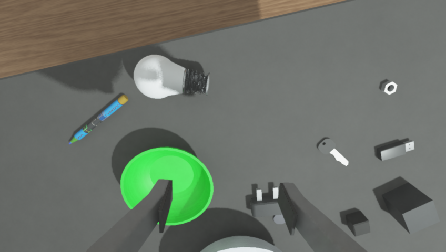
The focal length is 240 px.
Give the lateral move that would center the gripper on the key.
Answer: 5.5 inches to the right
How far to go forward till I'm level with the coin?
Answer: 5.3 inches
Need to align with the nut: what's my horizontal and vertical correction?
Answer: 7.8 inches to the right / 1.9 inches up
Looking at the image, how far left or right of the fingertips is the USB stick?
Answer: 8.6 inches to the right
